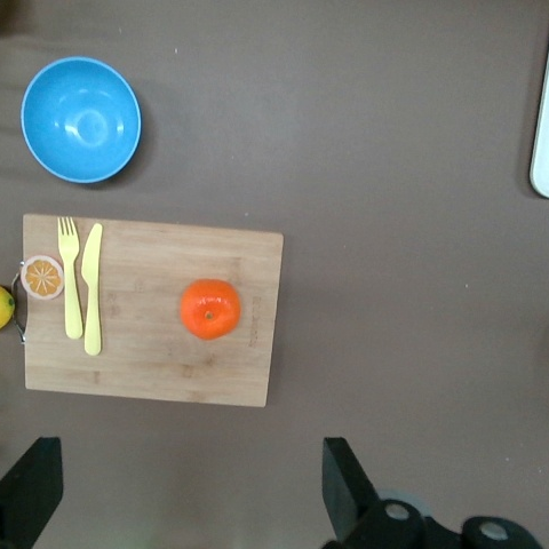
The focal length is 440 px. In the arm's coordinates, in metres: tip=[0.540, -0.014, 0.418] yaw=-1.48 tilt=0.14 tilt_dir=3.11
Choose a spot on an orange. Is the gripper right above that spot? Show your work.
Orange: pixel (211, 302)
Spot straight below the gripper: (217, 256)
Error right in the picture ≈ -0.008 m
Error up in the picture ≈ -0.043 m
Picture right, in the arm's axes = (cos(yaw), sin(yaw)) = (cos(-1.48), sin(-1.48)) = (0.091, -0.996)
Picture up, in the arm's axes = (-sin(yaw), cos(yaw)) = (0.996, 0.091)
Move = error right × picture right + error up × picture up = -0.008 × (0.091, -0.996) + (-0.043) × (0.996, 0.091) = (-0.044, 0.004) m
Target = tip + move = (0.540, -0.014) + (-0.044, 0.004) = (0.496, -0.010) m
Length of the move = √((-0.044)² + 0.004²) = 0.044 m
Lined up (within 0.02 m)? 0.044 ≥ 0.02, so no
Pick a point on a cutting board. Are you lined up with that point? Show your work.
Cutting board: pixel (150, 359)
Spot straight below the gripper: (217, 256)
Error right in the picture ≈ -0.094 m
Error up in the picture ≈ -0.136 m
Picture right, in the arm's axes = (cos(yaw), sin(yaw)) = (cos(-1.48), sin(-1.48)) = (0.091, -0.996)
Picture up, in the arm's axes = (-sin(yaw), cos(yaw)) = (0.996, 0.091)
Move = error right × picture right + error up × picture up = -0.094 × (0.091, -0.996) + (-0.136) × (0.996, 0.091) = (-0.144, 0.081) m
Target = tip + move = (0.540, -0.014) + (-0.144, 0.081) = (0.396, 0.067) m
Length of the move = √((-0.144)² + 0.081²) = 0.165 m
Lined up (within 0.02 m)? 0.165 ≥ 0.02, so no
